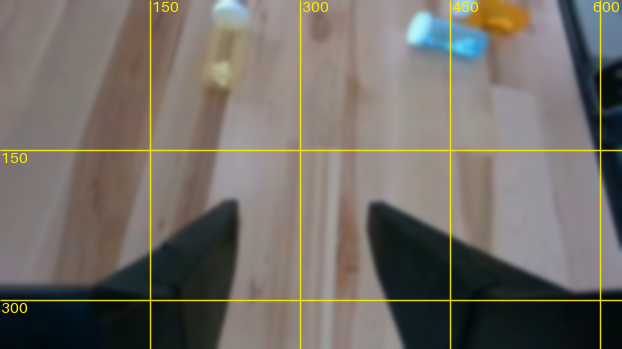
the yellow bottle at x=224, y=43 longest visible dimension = 2.5 inches
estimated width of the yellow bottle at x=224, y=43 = 1.1 inches
